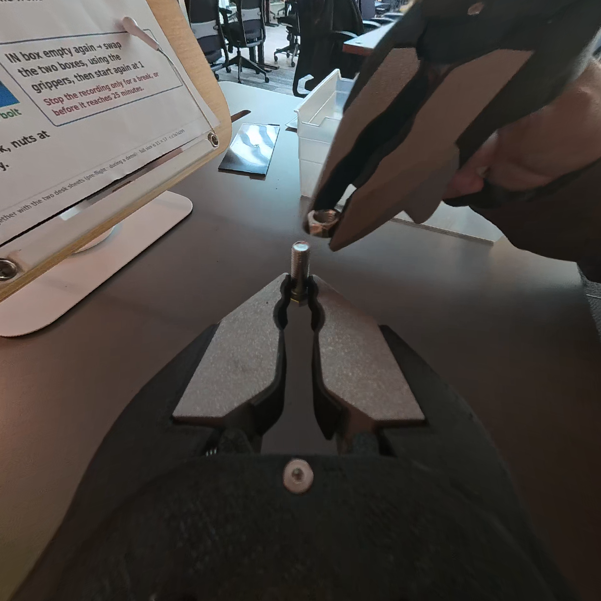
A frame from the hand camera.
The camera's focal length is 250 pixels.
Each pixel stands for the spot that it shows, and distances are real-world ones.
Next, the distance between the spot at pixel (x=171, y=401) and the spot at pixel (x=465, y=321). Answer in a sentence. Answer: That's roughly 26.4 cm.
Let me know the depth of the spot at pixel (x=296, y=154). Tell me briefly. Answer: Maybe 43.8 cm.
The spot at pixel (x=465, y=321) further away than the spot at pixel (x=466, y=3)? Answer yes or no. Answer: yes
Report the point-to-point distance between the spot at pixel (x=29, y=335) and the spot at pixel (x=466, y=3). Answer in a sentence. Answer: That's roughly 34.6 cm.
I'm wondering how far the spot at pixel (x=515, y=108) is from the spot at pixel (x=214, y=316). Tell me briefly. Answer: ~22.5 cm
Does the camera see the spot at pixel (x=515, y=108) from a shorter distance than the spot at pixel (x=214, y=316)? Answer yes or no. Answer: yes
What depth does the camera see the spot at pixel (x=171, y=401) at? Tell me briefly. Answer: 6.8 cm, roughly.
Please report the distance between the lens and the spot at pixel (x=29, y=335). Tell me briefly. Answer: 20.5 cm.
